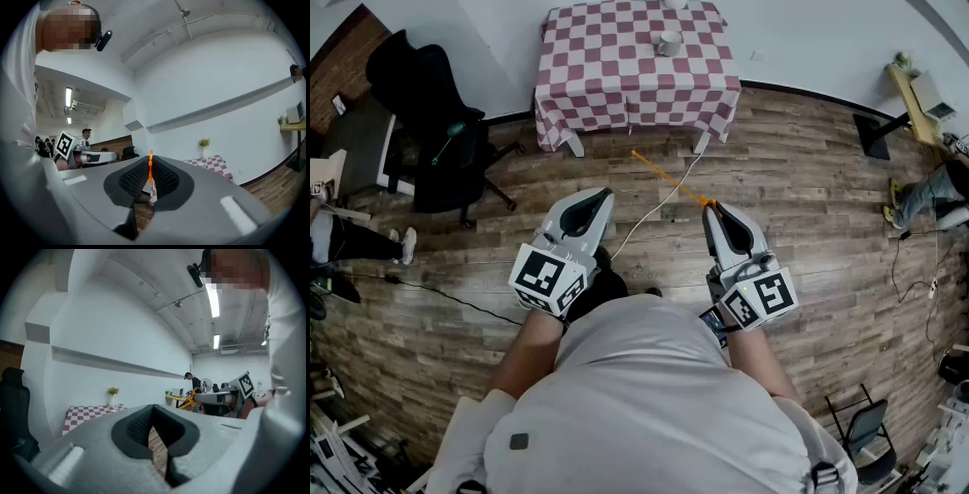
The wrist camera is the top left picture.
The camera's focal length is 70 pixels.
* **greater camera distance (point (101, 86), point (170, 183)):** Point (101, 86)
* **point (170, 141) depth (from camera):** 125.9 cm
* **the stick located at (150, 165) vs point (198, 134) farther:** Point (198, 134)
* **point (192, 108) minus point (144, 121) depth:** -44.5 cm
